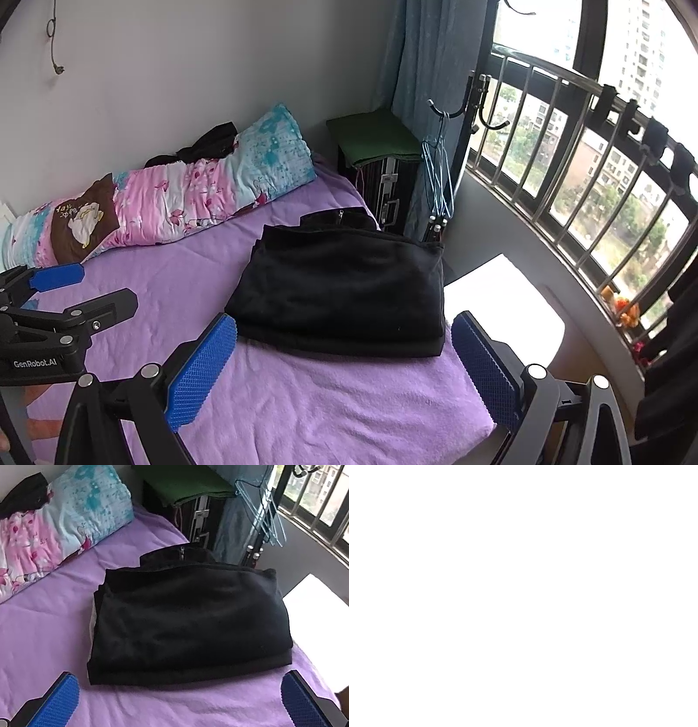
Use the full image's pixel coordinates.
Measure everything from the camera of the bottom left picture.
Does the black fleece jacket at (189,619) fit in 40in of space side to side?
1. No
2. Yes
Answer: 2.
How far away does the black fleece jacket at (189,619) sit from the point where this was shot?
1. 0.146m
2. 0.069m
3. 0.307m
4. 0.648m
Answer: 4.
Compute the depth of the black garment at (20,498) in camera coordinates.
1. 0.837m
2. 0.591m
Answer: 1.
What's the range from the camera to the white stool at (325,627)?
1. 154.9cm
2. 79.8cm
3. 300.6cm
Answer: 2.
